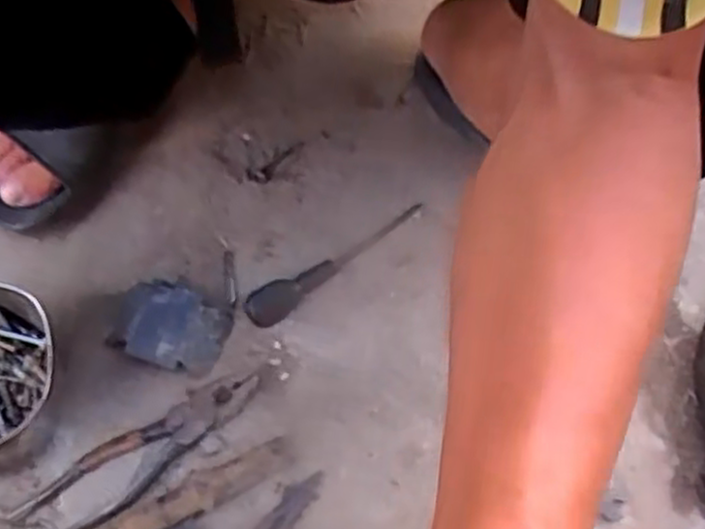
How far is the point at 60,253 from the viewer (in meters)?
0.61

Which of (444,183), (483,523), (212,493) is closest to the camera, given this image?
(483,523)

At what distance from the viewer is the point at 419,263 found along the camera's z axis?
0.64 metres

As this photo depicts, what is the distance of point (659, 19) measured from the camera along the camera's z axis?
0.27m

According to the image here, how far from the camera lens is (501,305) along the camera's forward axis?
0.28m

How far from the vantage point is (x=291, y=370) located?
592 mm

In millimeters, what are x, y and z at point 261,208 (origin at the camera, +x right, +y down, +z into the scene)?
(-77, -47, 648)

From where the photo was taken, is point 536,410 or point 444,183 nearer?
point 536,410

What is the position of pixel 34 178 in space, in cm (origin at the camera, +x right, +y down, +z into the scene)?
(-25.1, -6.8, 59.5)

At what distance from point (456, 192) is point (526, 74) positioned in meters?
0.35

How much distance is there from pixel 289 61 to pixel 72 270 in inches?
10.35

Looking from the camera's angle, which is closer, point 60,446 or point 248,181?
point 60,446

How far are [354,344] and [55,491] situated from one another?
0.25 m

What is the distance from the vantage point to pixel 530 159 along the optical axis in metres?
0.30

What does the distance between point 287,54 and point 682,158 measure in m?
0.46

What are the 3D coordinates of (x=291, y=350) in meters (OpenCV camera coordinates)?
(-0.048, 0.067, 0.599)

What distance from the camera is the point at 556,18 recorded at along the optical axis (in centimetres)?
30.2

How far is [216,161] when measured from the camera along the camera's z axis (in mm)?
663

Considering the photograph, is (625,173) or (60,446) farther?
(60,446)

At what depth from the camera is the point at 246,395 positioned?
0.57m

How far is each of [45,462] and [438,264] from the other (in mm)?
347

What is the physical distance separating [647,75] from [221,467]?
39.4cm

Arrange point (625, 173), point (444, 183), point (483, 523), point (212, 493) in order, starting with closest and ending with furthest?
point (483, 523) < point (625, 173) < point (212, 493) < point (444, 183)
